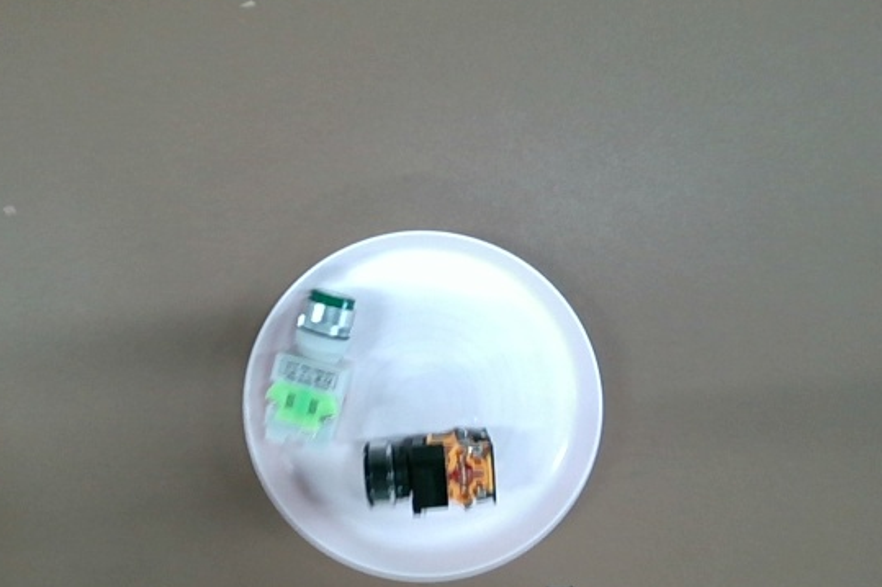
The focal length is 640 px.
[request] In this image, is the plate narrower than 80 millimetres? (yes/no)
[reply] No.
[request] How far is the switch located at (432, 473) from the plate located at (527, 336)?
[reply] 87 millimetres.
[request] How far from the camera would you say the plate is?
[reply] 331 millimetres.
